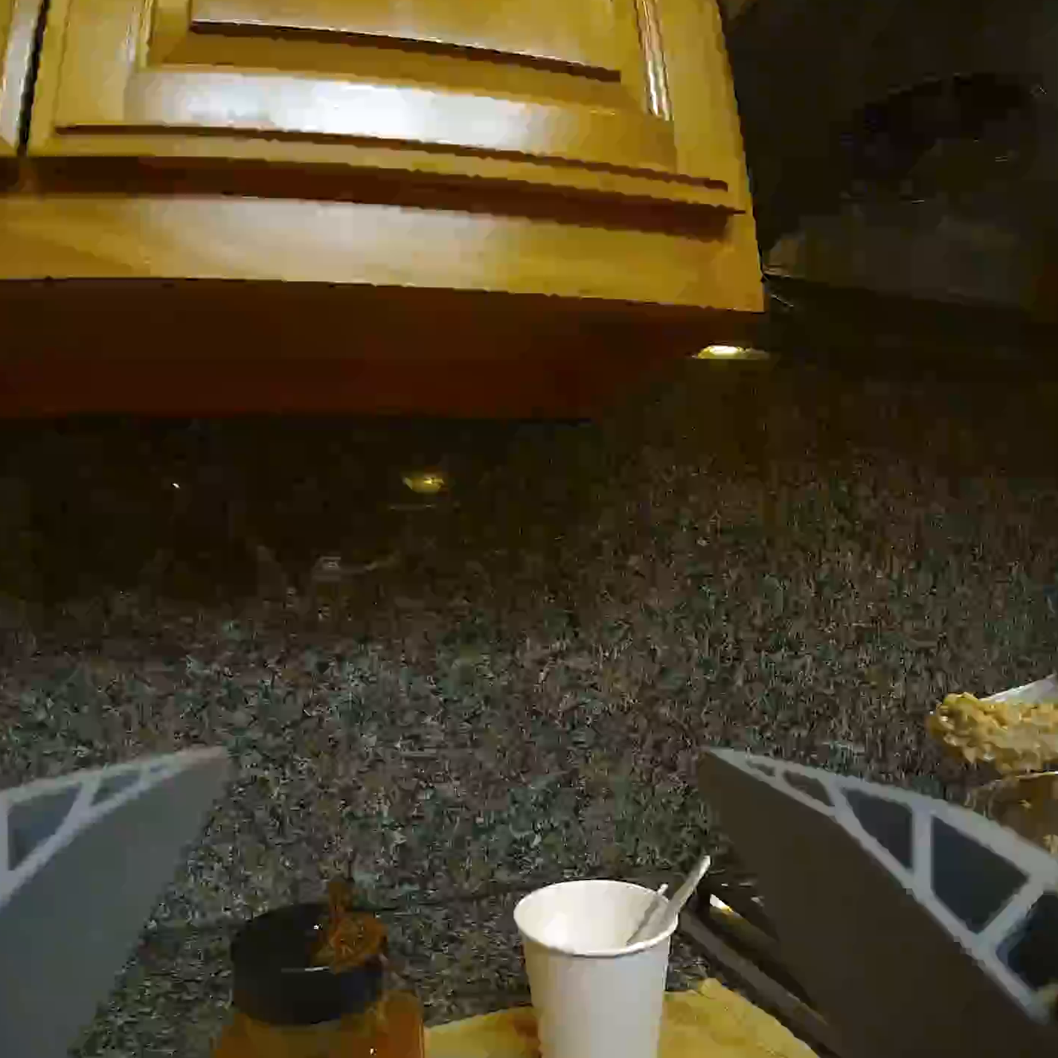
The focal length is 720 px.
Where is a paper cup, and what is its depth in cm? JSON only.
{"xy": [595, 983], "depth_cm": 34.1}
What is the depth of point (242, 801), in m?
0.622
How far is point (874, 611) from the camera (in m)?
0.793
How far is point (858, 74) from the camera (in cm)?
48.7
